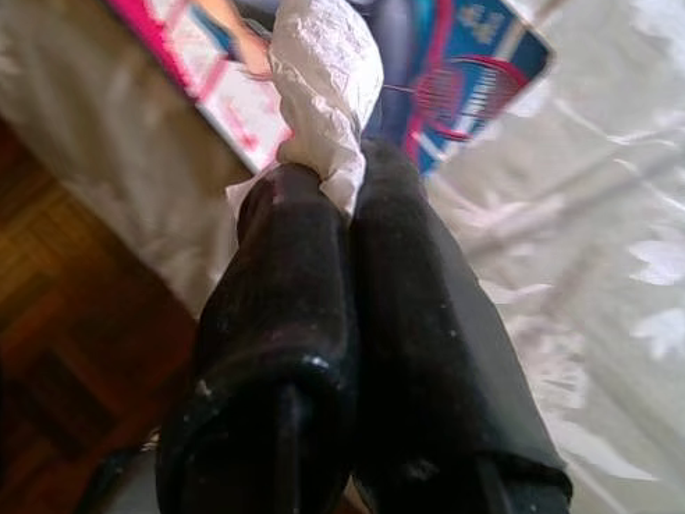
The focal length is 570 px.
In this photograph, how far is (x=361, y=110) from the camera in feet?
0.292

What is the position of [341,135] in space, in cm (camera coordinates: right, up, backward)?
(0.0, 1.7, -7.9)

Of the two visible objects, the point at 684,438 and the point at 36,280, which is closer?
the point at 684,438

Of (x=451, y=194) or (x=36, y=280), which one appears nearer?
(x=451, y=194)

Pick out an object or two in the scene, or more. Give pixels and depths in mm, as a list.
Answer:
- crumpled white paper [325,74]: 88 mm
- bright magazine [457,46]: 260 mm

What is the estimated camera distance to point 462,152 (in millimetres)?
276

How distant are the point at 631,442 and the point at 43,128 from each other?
34.5 centimetres

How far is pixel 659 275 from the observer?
30.0cm

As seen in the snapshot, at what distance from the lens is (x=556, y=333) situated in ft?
0.955

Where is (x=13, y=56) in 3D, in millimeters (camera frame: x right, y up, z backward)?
(-162, 98, -262)

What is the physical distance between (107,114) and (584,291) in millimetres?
254

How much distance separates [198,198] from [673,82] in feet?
0.834

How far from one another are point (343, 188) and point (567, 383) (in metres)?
0.258

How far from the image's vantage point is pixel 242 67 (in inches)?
9.83

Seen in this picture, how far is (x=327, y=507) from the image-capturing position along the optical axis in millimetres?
73

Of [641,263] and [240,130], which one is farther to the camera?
[641,263]

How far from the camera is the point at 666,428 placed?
303mm

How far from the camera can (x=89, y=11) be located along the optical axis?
0.248 metres
